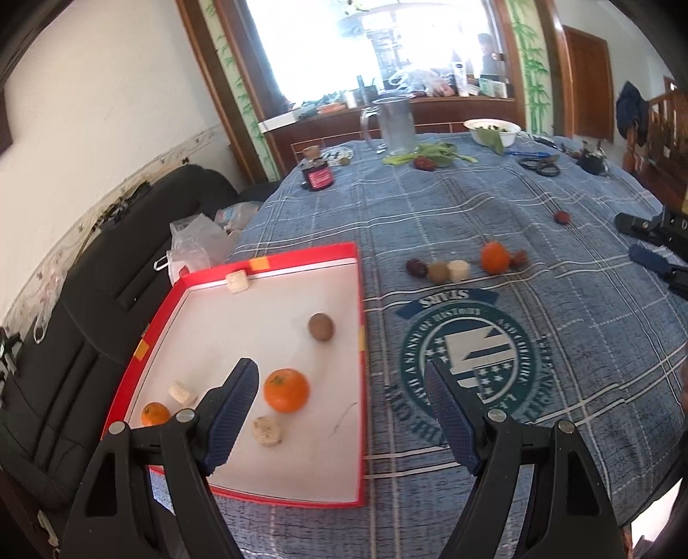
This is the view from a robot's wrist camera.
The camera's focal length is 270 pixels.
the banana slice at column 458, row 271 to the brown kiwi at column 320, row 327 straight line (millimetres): 143
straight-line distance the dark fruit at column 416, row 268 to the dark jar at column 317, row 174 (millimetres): 327
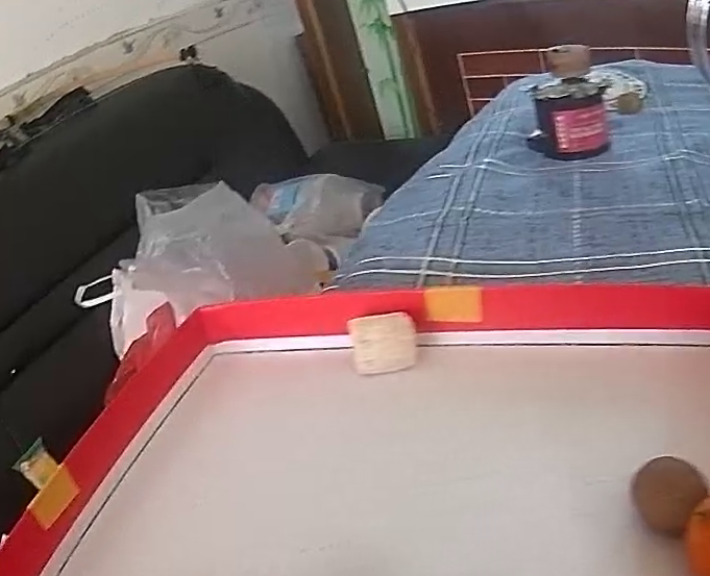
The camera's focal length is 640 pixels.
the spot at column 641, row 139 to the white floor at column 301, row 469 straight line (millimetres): 404
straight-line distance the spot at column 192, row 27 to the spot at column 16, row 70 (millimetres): 467
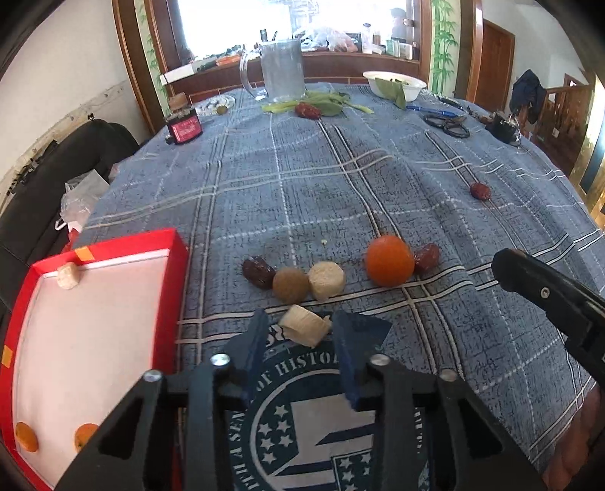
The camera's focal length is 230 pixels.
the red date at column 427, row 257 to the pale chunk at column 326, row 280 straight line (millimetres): 73
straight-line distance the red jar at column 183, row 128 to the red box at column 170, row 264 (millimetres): 299
